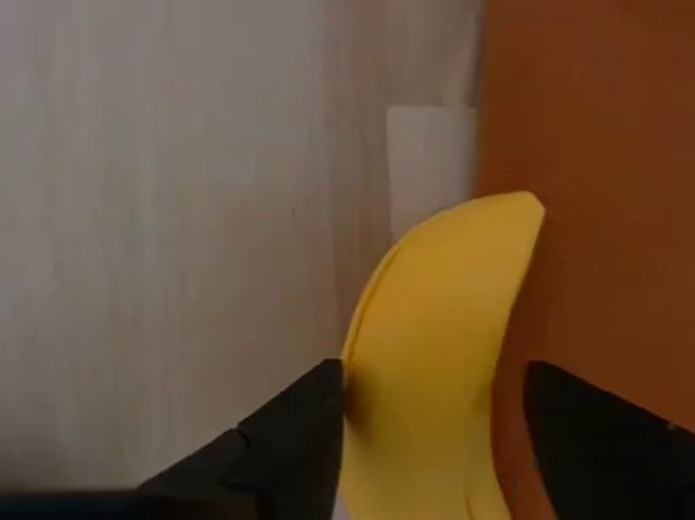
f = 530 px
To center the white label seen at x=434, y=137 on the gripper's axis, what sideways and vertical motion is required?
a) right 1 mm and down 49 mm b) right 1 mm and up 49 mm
b

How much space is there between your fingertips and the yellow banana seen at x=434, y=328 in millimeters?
15 mm.

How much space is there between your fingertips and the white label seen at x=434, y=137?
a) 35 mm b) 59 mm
b

